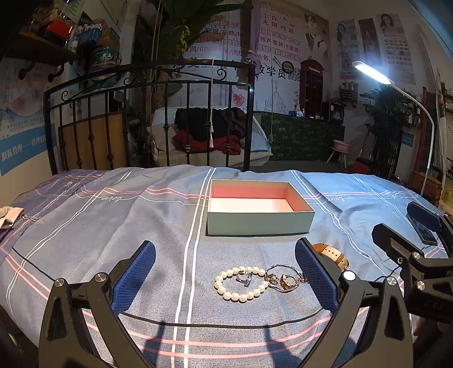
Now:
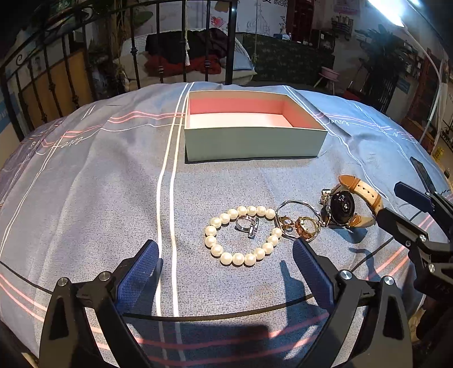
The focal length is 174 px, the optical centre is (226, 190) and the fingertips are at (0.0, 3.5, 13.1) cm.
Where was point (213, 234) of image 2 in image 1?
[220, 281]
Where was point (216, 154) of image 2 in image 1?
[228, 231]
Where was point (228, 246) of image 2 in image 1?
[229, 290]
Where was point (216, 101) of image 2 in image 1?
[233, 188]
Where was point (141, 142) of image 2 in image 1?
[173, 215]
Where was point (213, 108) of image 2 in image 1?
[230, 194]
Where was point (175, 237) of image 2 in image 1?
[195, 280]
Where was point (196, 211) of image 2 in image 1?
[211, 267]
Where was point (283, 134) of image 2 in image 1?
[280, 217]
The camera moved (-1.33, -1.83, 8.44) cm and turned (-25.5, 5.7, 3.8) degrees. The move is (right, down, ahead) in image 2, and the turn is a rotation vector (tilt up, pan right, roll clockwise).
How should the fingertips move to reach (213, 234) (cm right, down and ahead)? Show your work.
Match in image 1: (220, 281)
Lens distortion: too large to triangulate
Estimated depth ≈ 14.4 cm
Right of the camera = (x - centre x) · depth / focal length = (213 - 226) · 14.4 / 174 = -1.1 cm
Down from the camera = (y - centre y) · depth / focal length = (234 - 190) · 14.4 / 174 = 3.6 cm
Offset = (right, down, depth) - fingertips = (-1.1, 3.6, 14.4) - (0.0, 3.5, 13.1) = (-1.1, 0.1, 1.3) cm
Between the fingers? maybe
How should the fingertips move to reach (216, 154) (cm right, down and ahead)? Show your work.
Match in image 1: (228, 231)
Lens distortion: small
With the camera's turn undone = (228, 231) rotated by (25.5, -5.7, -3.8) degrees = (211, 153)
Disparity in x = 211 - 216 = -5 px, too small to triangulate
Estimated depth ≈ 21.7 cm
Right of the camera = (x - centre x) · depth / focal length = (216 - 226) · 21.7 / 174 = -1.2 cm
Down from the camera = (y - centre y) · depth / focal length = (154 - 190) · 21.7 / 174 = -4.5 cm
Offset = (right, down, depth) - fingertips = (-1.2, -4.5, 21.7) - (0.0, 3.5, 13.1) = (-1.2, -8.0, 8.6) cm
Between the fingers? no
